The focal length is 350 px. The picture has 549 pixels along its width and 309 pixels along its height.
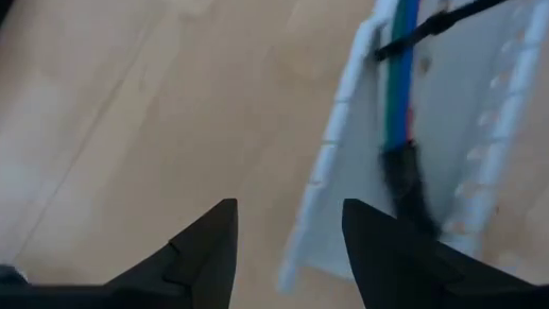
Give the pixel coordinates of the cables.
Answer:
[405,79]

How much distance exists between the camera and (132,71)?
183mm

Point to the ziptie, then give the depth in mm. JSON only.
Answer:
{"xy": [474, 9], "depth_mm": 136}

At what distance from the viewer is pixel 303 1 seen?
0.540 ft

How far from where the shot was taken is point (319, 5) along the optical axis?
16.3 cm

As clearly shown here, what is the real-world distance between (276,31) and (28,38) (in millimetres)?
155

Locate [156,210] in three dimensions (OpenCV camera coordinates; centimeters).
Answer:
(-6.0, 2.9, 17.3)

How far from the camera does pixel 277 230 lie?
0.158 m

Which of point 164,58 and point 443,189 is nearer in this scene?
point 443,189

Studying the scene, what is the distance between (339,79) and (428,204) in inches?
2.58

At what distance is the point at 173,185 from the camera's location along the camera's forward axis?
0.566 feet

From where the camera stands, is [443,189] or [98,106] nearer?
[443,189]

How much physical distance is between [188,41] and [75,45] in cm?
7.1

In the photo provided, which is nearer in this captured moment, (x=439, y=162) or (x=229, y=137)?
(x=439, y=162)

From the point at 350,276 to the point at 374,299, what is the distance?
66 millimetres

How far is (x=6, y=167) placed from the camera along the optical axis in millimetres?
198

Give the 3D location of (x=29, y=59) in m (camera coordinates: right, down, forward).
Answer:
(-0.148, -0.057, 0.201)

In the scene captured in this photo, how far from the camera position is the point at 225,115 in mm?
169

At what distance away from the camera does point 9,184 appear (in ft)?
0.646
